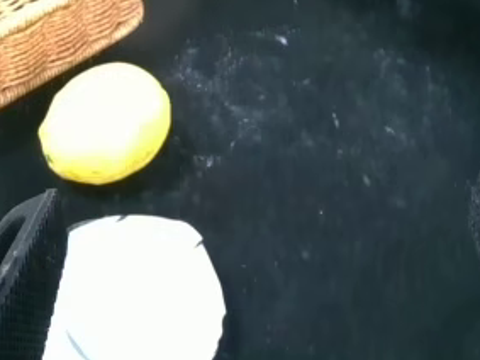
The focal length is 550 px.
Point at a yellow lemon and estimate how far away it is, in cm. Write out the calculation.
Location: (104, 129)
Opposite edges: (47, 163), (162, 86)
Apparent size = sqrt((162 - 47)^2 + (163 - 86)^2) = 138 px
Physical size ≈ 8.0 cm
Distance from the camera = focal length * physical size / apparent size = 550 * 8.0 / 138 = 31.9 cm
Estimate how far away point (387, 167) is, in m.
0.39
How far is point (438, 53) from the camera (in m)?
0.44
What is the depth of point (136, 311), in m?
0.30
